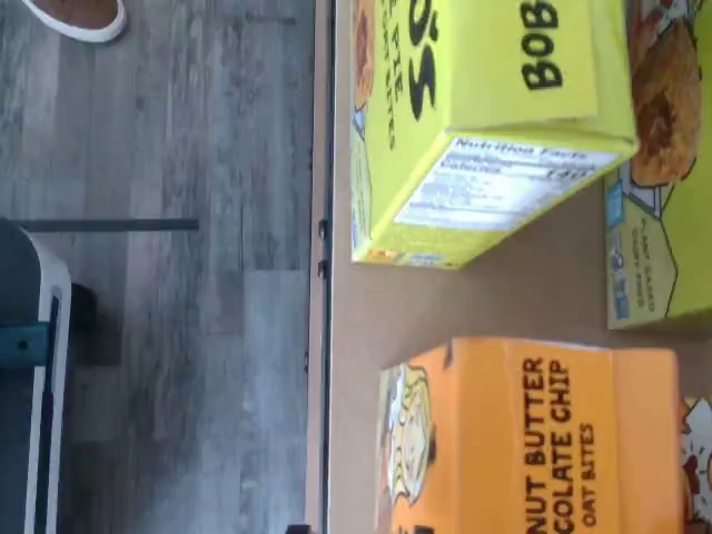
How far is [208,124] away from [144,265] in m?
0.245

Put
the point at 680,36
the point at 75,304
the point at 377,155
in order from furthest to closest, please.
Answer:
1. the point at 75,304
2. the point at 680,36
3. the point at 377,155

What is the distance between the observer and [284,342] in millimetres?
1004

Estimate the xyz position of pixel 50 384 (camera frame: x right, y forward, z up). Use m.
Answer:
(-0.321, 0.689, -0.107)

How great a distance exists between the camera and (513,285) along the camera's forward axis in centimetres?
30.4

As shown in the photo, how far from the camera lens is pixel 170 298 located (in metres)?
1.000

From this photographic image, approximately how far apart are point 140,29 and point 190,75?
112mm

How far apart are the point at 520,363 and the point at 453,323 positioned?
155mm

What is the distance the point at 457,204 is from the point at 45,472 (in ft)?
2.052

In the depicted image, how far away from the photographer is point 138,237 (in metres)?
1.015

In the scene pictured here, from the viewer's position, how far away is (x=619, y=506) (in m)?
0.138

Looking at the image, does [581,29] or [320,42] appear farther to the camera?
[320,42]

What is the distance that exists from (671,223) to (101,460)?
887mm

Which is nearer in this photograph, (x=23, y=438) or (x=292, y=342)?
(x=23, y=438)

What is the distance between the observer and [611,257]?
303mm

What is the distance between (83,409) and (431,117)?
3.028 feet

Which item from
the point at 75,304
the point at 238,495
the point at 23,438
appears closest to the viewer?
the point at 23,438

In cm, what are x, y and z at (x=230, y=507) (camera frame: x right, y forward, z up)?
(-18.9, 94.8, -32.1)

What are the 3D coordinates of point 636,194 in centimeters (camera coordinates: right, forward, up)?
(11.4, 28.3, 3.6)

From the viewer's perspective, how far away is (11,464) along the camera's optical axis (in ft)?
2.075

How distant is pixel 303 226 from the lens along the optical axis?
1043mm

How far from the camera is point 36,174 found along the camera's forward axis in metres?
1.022

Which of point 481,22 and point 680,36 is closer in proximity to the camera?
point 481,22
